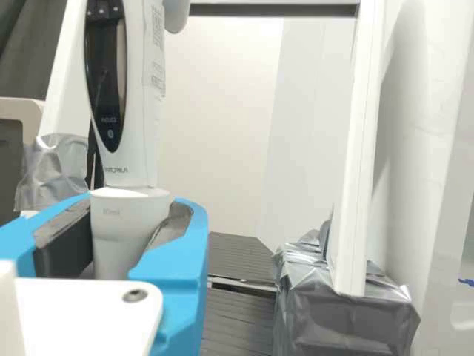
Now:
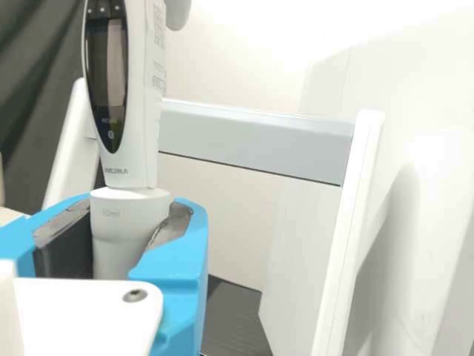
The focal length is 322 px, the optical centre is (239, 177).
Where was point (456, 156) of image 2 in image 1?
out of view
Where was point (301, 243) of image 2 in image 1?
[301, 140]
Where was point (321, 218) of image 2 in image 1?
[321, 102]
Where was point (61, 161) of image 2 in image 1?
[69, 23]
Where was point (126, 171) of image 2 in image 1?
moved
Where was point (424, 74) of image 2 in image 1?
out of view
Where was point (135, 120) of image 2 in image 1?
moved
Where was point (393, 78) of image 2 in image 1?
out of view
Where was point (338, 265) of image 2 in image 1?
[364, 69]
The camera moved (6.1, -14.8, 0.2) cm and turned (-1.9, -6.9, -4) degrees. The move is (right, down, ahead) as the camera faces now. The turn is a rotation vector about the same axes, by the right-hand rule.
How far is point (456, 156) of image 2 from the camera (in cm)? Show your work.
Same point in image 1: out of view, so can't triangulate
Depth by eye ≈ 22.1 cm
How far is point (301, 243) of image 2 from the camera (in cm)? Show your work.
Same point in image 1: (301, 140)
Lens distortion: small
With the camera's turn undone = (301, 140) rotated by (1.9, 6.9, 4) degrees = (346, 134)
Disparity in y = 134 - 243 = -109 px
Pixels from centre = 134 - 177 = -43 px
Depth = (focal length × move down - pixels from centre × move ahead) / disparity = (322 × (-14.8) - (-43) × 0.2) / (-109) = (-4765.6 - (-8.6)) / (-109) = -4757 / (-109) = 43.6 cm
